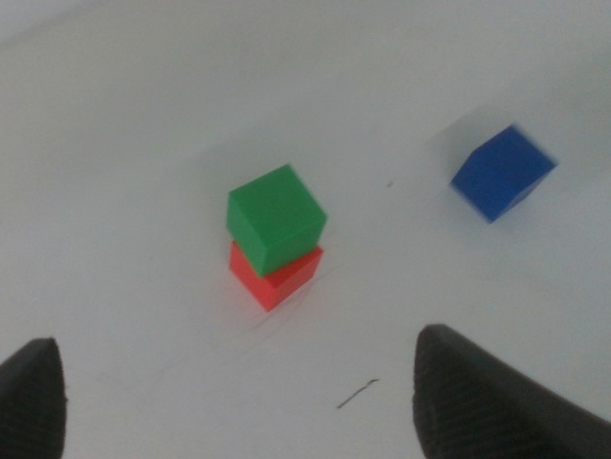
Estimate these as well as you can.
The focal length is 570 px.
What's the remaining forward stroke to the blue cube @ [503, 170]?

Estimated 33.6 centimeters.

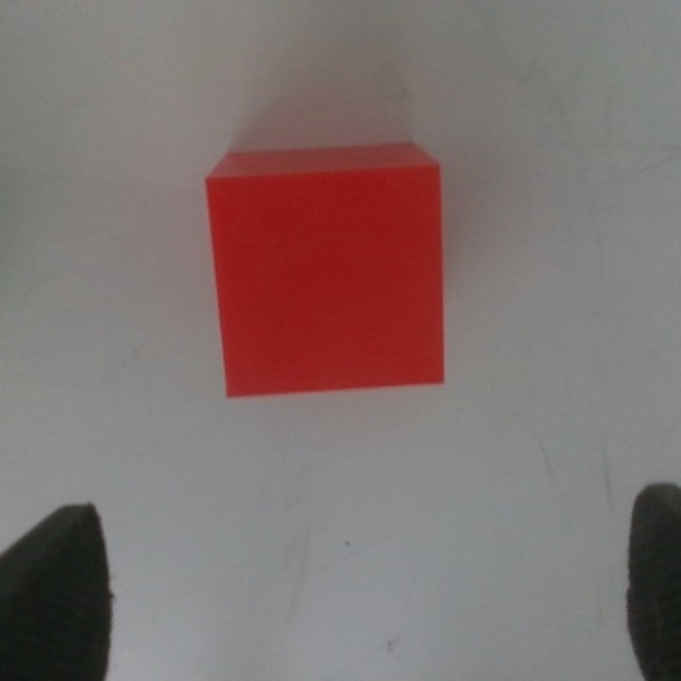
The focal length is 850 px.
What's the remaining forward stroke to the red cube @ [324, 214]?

Estimated 7.2 centimeters.

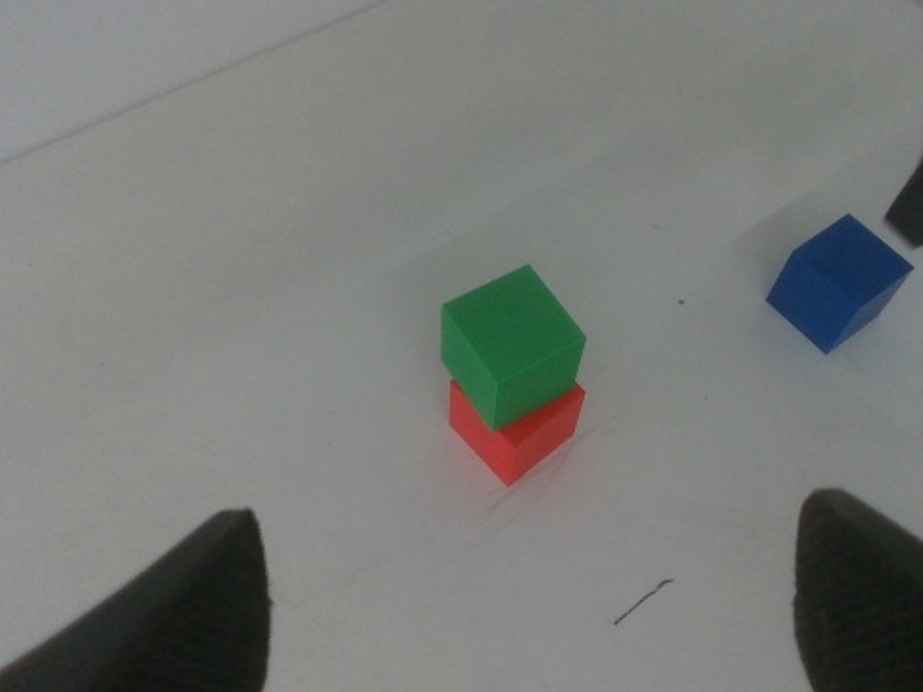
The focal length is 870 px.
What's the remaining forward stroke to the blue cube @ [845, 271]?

Estimated 36.1 centimeters.

